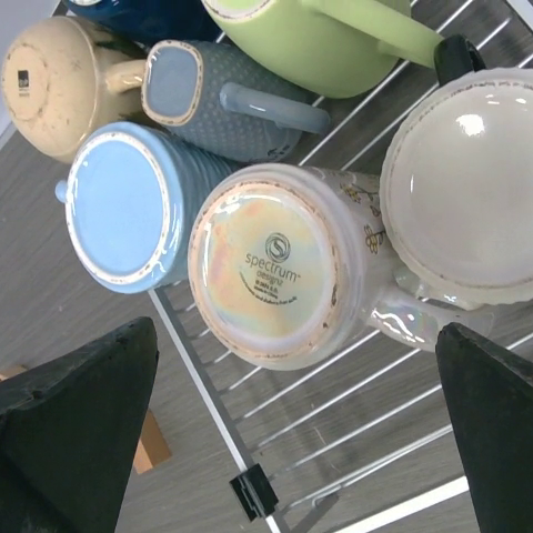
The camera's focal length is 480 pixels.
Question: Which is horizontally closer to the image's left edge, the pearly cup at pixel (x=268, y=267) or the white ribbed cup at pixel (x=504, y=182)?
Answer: the pearly cup

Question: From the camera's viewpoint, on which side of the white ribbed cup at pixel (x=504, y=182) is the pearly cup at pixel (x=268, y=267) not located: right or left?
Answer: right

